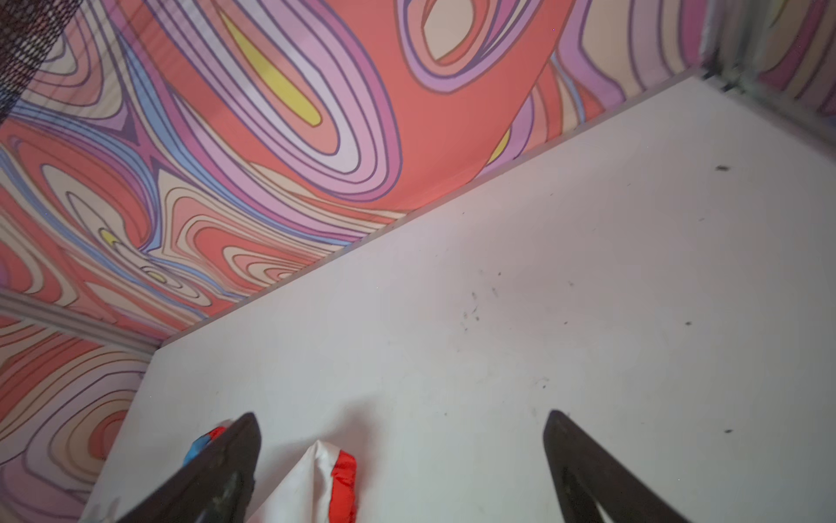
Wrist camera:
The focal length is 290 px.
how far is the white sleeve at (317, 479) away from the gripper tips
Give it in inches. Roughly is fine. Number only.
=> 10
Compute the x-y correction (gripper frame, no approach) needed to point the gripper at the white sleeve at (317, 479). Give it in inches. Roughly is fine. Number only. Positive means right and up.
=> (-3, -8)
